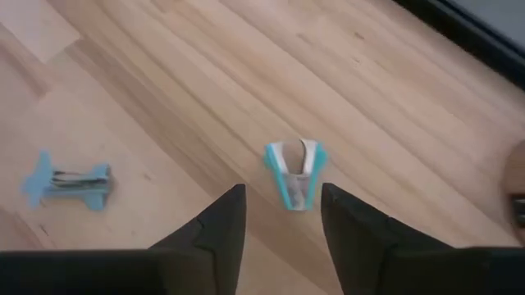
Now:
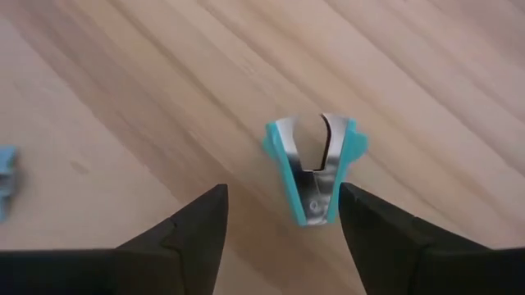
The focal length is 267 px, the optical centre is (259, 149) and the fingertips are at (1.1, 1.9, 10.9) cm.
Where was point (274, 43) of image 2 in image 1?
[269, 92]
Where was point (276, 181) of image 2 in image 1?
[270, 181]
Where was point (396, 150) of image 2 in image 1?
[351, 160]
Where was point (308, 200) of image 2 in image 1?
[292, 193]
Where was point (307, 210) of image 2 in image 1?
[292, 200]
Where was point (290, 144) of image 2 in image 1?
[280, 158]
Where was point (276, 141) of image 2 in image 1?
[271, 156]
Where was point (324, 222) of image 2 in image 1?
[304, 209]
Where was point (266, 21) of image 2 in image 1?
[263, 79]
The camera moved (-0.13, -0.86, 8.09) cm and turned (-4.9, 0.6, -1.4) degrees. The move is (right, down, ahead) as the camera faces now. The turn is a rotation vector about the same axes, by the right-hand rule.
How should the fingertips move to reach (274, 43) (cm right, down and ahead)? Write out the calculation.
In image 1: (269, 92)
Lens distortion: small
Without the rotation = (269, 92) rotated by (4.9, -0.6, 1.4) degrees = (268, 68)
Shift in y = 68 - 43 = 25 px
Pixels from centre = 68 - 149 = -81 px
Depth = (focal length · move down - pixels from centre · move ahead) / shift = (267 · (-0.86) - (-81) · 8.09) / 25 = (-229.62 - (-655.29)) / 25 = 425.67 / 25 = 17.0 cm
Right of the camera = (x - centre x) · depth / focal length = (274 - 259) · 17.0 / 267 = 1.0 cm
Down from the camera = (y - centre y) · depth / focal length = (43 - 149) · 17.0 / 267 = -6.7 cm
Offset = (right, down, depth) - fingertips = (1.0, -6.7, 17.0) - (1.1, 1.9, 10.9) = (-0.1, -8.6, 6.1) cm
If I closed now, would that point be between the fingertips? no
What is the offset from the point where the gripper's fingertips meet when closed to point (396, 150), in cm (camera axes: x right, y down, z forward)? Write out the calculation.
In image 1: (351, 160)
Lens distortion: small
Without the rotation = (351, 160) rotated by (4.9, -0.6, 1.4) degrees = (348, 139)
Shift in x = 348 - 396 = -48 px
Pixels from centre = 348 - 259 = 89 px
Depth = (focal length · move right - pixels from centre · move ahead) / shift = (267 · (-0.13) - 89 · 8.09) / (-48) = (-34.71 - 720.01) / (-48) = -754.72 / (-48) = 15.7 cm
Right of the camera = (x - centre x) · depth / focal length = (396 - 259) · 15.7 / 267 = 8.1 cm
Down from the camera = (y - centre y) · depth / focal length = (150 - 149) · 15.7 / 267 = 0.1 cm
Offset = (right, down, depth) - fingertips = (8.1, 0.1, 15.7) - (1.1, 1.9, 10.9) = (7.0, -1.8, 4.8) cm
If I closed now, would that point be between the fingertips? no
